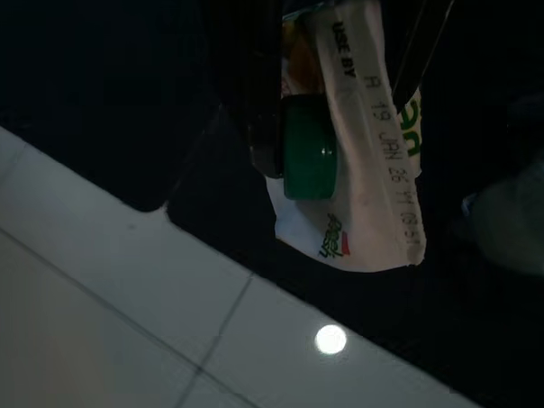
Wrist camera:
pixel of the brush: Brush not visible.
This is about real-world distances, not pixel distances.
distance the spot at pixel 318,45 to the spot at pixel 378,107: 0.016m.
